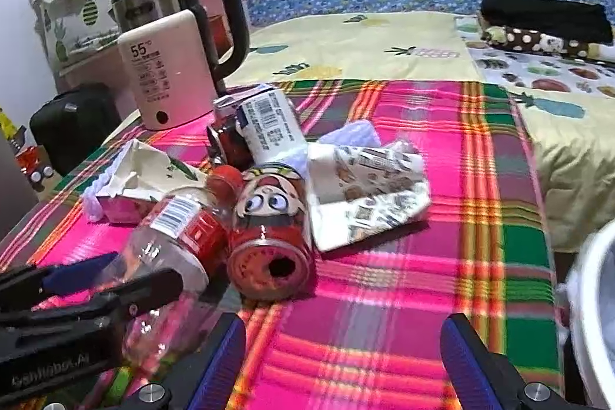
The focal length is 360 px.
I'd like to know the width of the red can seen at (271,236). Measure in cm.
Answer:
About 4.5 centimetres across.
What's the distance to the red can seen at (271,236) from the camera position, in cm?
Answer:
The camera is 19.4 centimetres from the red can seen at (271,236).
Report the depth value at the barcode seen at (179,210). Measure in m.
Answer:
The camera is 0.206 metres from the barcode seen at (179,210).
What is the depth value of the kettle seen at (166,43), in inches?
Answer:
Around 15.6 inches.
